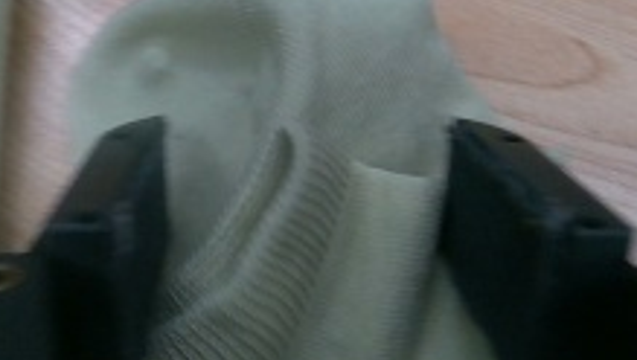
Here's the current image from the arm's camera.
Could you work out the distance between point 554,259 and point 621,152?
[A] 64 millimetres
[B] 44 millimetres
A
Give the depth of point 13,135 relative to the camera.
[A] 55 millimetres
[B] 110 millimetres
B
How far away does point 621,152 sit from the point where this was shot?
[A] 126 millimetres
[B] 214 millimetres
A
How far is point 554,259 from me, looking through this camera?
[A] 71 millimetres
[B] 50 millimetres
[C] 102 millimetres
A
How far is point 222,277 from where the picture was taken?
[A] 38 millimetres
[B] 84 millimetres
B
